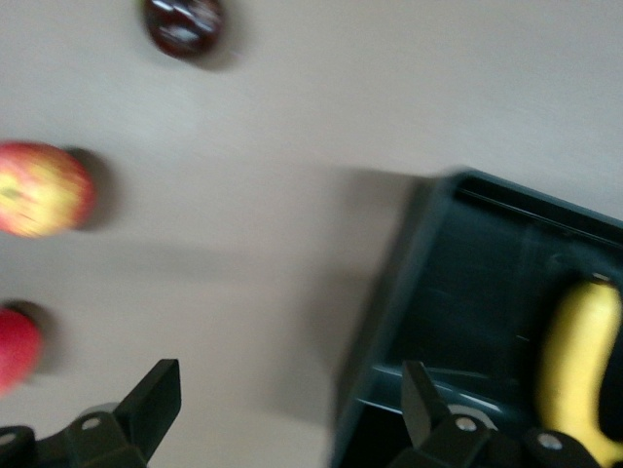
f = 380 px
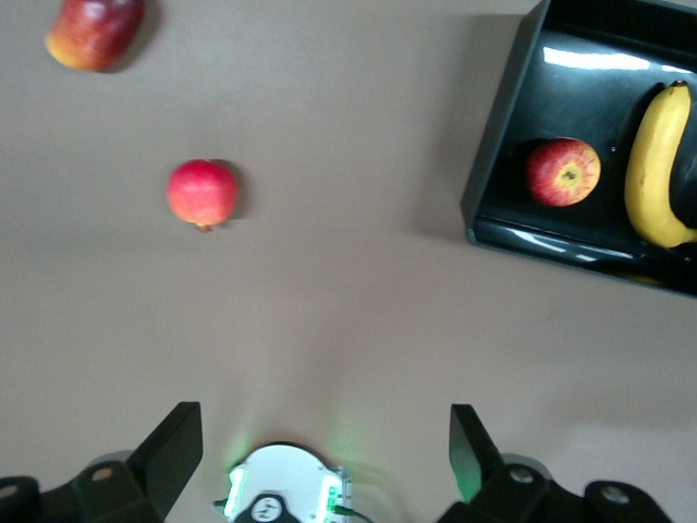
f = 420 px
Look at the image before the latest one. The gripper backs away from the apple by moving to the right.
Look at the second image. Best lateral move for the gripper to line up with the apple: right.
